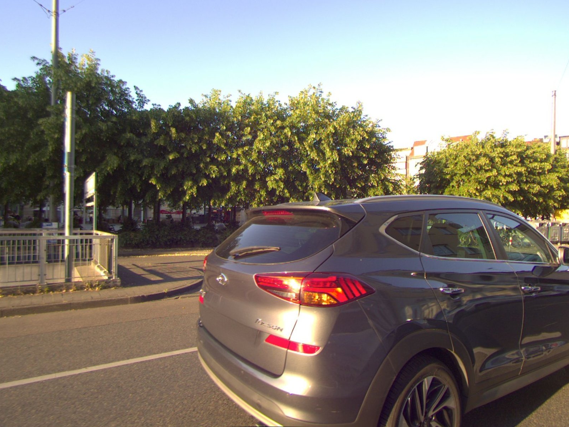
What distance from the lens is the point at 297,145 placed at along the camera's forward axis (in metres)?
17.7

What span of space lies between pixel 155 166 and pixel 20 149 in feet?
17.9

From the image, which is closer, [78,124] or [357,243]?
[357,243]

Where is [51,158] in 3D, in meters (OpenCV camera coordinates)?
(-9.90, -2.26, 14.44)

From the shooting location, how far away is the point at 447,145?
2377 cm

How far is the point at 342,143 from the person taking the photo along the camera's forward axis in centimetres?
1861

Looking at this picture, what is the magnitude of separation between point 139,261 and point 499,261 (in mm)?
10453

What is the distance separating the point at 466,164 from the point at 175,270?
19756mm

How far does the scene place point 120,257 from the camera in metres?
13.1

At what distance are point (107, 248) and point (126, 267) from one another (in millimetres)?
2492

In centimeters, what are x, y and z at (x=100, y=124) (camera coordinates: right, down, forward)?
(-770, -356, 1433)

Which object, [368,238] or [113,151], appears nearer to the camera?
[368,238]

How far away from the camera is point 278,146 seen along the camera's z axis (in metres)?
17.2

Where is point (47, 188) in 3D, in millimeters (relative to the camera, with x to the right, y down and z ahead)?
(-9896, -1016, 14171)

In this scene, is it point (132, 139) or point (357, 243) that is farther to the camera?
point (132, 139)

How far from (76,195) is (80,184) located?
27.9 inches

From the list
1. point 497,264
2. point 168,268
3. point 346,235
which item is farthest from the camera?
point 168,268

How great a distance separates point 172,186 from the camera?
52.9 feet

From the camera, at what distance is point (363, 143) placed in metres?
18.4

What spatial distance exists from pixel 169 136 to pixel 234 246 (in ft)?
49.5

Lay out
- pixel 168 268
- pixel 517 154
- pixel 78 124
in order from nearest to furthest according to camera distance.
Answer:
pixel 168 268 < pixel 78 124 < pixel 517 154

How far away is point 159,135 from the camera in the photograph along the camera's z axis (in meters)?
15.4

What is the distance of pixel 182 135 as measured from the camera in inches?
635
